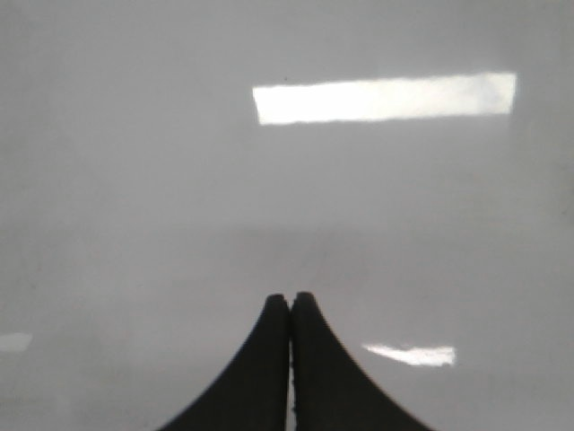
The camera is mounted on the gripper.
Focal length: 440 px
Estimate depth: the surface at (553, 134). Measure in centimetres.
Approximately 20.2 centimetres.
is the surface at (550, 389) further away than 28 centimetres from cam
No.
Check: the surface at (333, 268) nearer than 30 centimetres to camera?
Yes.
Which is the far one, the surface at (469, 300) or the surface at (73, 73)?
The surface at (73, 73).
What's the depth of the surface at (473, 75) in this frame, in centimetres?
Approximately 21.2 centimetres.
